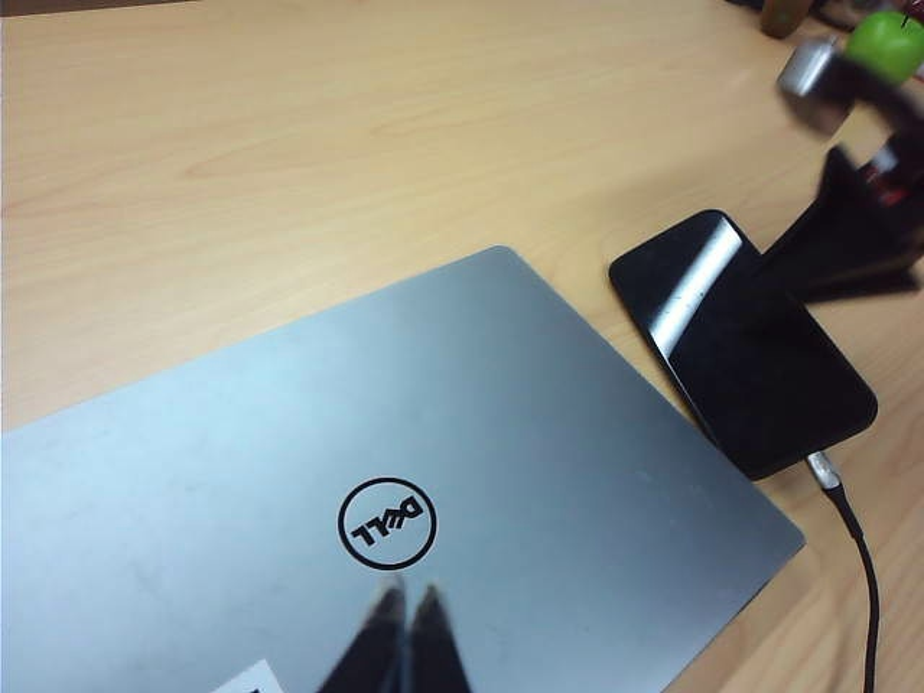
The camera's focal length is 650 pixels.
- Could the gripper sweep through the whole left half of the photo and hit the phone at pixel (768, 386)?
- no
- To list the silver laptop at pixel (443, 432) after the phone at pixel (768, 386) when naming things across the image from one edge to the other, which edge, left or right, do you begin at?
- right
